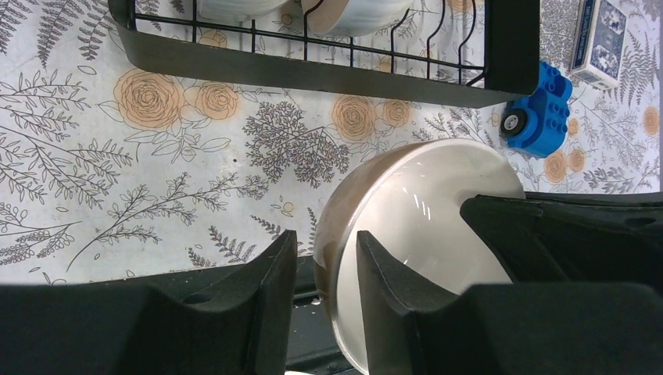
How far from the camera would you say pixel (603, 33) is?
About 15.0 inches.
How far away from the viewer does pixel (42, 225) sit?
About 7.5 inches.
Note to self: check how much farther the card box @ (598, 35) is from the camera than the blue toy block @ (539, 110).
About 2.3 inches.
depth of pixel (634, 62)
About 17.4 inches.
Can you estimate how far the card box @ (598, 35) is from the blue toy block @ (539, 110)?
About 6.1 inches.
